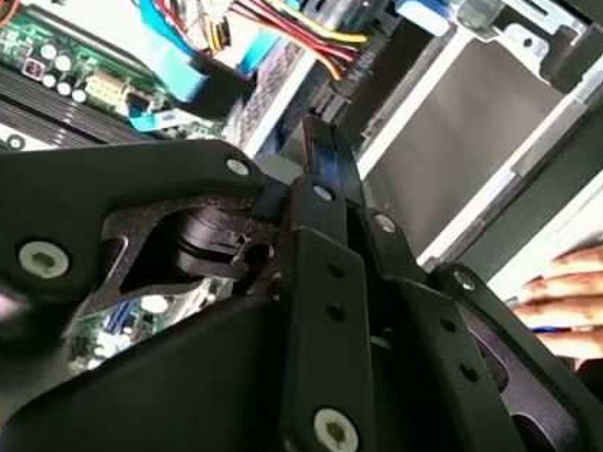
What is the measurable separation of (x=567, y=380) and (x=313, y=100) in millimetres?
129

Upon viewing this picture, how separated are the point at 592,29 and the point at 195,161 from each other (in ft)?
0.450

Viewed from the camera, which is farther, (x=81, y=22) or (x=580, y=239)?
(x=580, y=239)

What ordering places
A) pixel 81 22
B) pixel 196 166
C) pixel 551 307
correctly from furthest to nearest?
pixel 551 307 → pixel 81 22 → pixel 196 166

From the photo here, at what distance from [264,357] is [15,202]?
1.59 inches

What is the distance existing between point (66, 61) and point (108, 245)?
0.849 feet

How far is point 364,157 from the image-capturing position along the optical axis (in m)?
0.213

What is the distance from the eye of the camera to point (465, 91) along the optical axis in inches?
11.43

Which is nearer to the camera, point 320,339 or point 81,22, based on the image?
point 320,339

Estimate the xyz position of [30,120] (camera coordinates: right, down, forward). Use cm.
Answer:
(-16.4, -6.4, 33.4)

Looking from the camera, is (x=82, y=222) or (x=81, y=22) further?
(x=81, y=22)

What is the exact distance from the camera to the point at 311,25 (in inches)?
6.95

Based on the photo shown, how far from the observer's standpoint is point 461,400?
0.081 meters

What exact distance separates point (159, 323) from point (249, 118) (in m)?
0.253

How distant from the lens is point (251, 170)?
0.119 meters

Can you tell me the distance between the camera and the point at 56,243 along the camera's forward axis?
7.3 cm

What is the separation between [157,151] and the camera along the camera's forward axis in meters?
0.103

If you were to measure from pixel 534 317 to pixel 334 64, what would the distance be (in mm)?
340

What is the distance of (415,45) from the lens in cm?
18.9

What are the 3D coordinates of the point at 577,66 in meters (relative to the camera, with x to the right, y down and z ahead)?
(0.087, -0.050, 0.180)

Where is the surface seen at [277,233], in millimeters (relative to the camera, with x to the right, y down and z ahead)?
(-5, 2, 118)

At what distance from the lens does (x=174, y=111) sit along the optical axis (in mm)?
293

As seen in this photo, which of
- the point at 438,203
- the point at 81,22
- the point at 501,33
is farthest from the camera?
the point at 81,22
